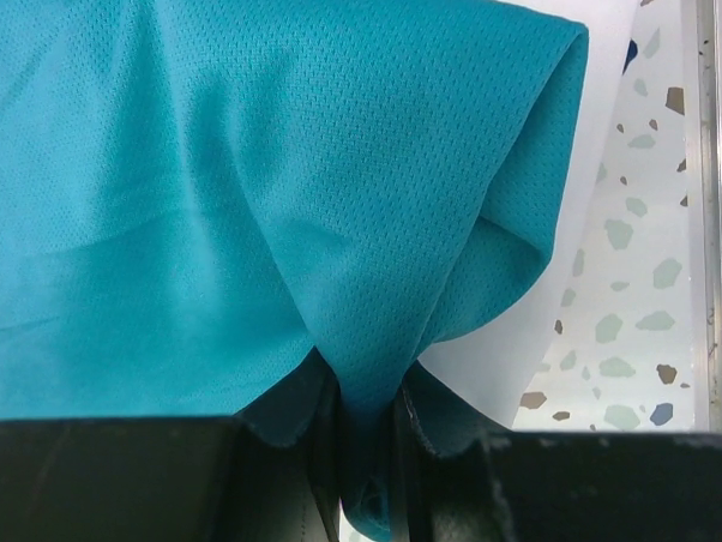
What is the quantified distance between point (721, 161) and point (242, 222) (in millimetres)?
289

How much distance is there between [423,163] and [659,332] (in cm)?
25.7

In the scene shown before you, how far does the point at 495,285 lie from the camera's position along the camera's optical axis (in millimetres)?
116

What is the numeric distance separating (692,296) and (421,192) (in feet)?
0.88

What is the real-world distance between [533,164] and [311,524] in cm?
8.3

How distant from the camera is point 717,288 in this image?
0.28 m

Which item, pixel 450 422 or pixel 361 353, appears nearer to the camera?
pixel 450 422

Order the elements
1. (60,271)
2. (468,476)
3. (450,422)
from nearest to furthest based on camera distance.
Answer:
(468,476), (450,422), (60,271)

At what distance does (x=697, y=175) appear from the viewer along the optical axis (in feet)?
0.90

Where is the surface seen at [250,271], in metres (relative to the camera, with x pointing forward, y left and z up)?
(0.141, 0.033, 0.000)

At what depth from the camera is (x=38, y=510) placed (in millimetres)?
30

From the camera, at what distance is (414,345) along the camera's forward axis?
0.334ft

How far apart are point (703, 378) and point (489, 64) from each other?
0.30m

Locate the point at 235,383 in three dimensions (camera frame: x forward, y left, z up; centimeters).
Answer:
(16.2, 4.3, -3.9)

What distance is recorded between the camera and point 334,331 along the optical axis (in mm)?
101

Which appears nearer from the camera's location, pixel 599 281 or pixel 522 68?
pixel 522 68

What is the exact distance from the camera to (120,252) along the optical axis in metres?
0.15

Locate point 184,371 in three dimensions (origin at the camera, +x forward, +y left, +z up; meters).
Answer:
(0.169, 0.063, -0.036)

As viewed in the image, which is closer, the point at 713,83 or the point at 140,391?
the point at 140,391

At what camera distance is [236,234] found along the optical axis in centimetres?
13.8

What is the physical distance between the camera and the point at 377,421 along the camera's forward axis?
103 mm

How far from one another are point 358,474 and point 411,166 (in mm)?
70

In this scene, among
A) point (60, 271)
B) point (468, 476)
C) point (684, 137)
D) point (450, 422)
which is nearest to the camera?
point (468, 476)
